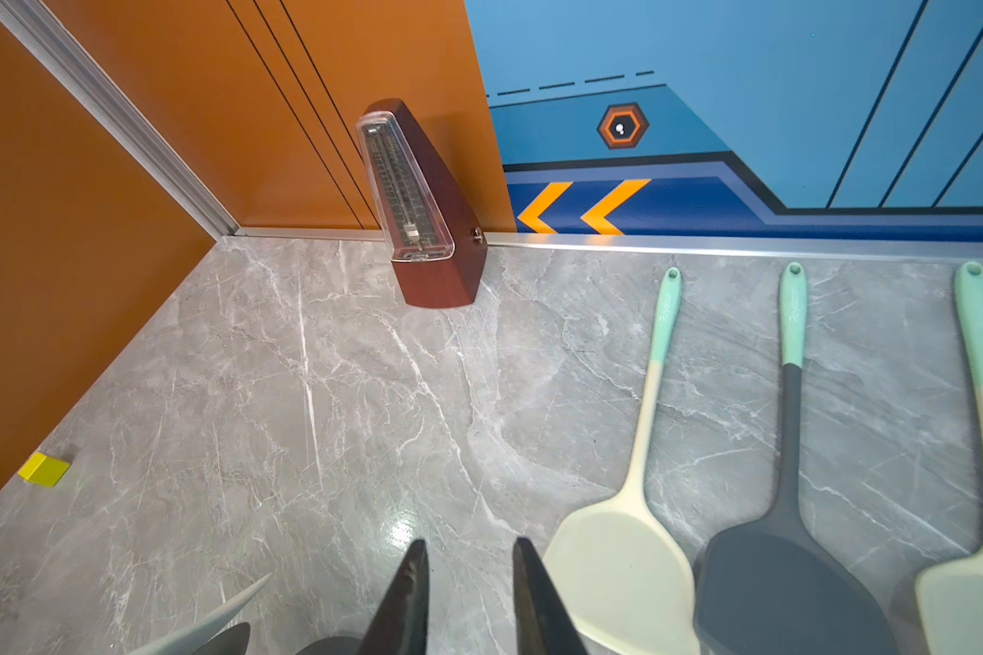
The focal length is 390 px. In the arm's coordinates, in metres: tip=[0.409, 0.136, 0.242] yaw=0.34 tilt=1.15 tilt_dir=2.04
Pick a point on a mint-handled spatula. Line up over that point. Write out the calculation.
Mint-handled spatula: pixel (615, 563)
Spot straight below the gripper: (566, 630)
Error right in the image ≈ 0.040 m
Error up in the image ≈ 0.035 m
Image right, in the arm's axes = (cos(yaw), sin(yaw)) = (cos(0.34), sin(0.34)) = (0.943, 0.333)
Image up, in the arm's axes = (-sin(yaw), cos(yaw)) = (-0.333, 0.943)
Move = error right × image right + error up × image up = 0.040 × (0.943, 0.333) + 0.035 × (-0.333, 0.943) = (0.026, 0.046) m
Goal = tip + move = (0.409, 0.136) + (0.026, 0.046) = (0.435, 0.182) m
Distance to move = √(0.026² + 0.046²) = 0.053 m
Already lined up (within 0.02 m)? 0.053 ≥ 0.02, so no
